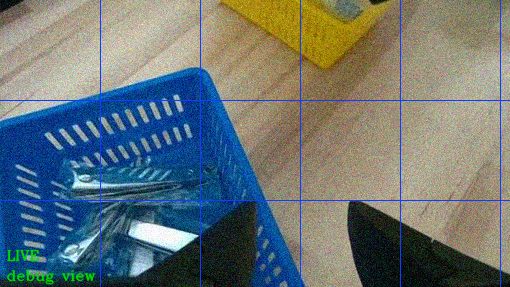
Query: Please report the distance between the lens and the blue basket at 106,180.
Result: 7.0 inches
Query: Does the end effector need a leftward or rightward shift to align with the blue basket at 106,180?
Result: left
